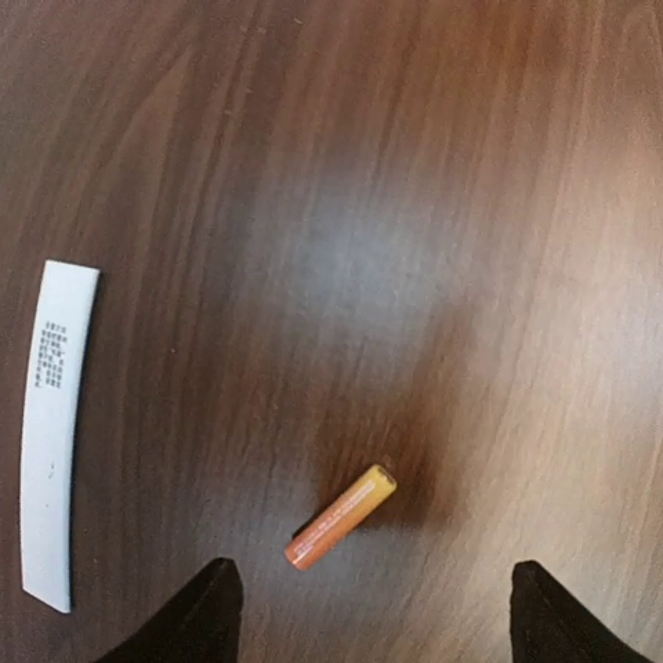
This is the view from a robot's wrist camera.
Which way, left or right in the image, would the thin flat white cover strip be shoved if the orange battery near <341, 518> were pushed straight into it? left
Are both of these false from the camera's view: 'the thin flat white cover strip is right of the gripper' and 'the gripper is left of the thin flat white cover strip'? yes
